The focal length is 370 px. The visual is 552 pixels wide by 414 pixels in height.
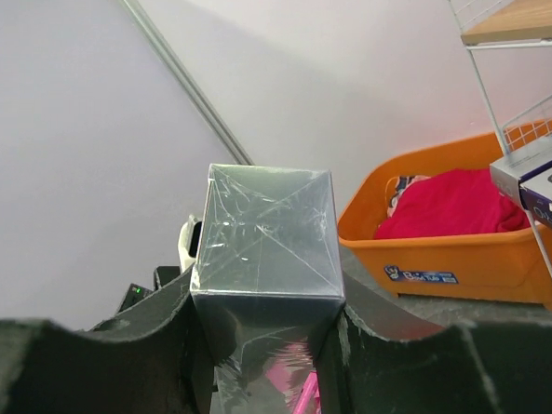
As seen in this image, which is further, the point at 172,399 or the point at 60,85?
the point at 60,85

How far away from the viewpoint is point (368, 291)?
9.6 centimetres

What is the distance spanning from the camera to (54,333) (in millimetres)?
37

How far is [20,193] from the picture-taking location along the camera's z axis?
0.729 metres

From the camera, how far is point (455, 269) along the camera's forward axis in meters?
0.540

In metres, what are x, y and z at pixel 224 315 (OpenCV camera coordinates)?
(-0.013, 0.028, 0.092)

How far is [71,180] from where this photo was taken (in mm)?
790

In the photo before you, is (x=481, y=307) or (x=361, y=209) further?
(x=361, y=209)

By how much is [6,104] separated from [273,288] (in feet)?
2.894

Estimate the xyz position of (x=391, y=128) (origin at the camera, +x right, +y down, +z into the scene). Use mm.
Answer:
(241, -163, 760)

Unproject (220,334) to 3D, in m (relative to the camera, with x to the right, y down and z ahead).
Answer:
(-0.015, 0.035, 0.098)

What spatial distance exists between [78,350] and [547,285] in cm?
58.3

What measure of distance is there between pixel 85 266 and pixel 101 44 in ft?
1.755

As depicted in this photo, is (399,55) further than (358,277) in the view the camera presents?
No

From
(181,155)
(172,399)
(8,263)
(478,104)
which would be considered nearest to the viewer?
(172,399)

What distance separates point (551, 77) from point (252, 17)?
0.550 m

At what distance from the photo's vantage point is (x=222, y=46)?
0.850 metres

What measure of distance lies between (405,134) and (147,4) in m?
0.700

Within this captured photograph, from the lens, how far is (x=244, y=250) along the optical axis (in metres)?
0.092

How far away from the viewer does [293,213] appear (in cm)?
9.9

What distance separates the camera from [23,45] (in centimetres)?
76.4

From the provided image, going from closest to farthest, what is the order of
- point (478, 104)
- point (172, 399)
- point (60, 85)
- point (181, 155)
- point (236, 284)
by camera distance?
point (172, 399) < point (236, 284) < point (478, 104) < point (60, 85) < point (181, 155)

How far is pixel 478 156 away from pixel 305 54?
0.393 metres
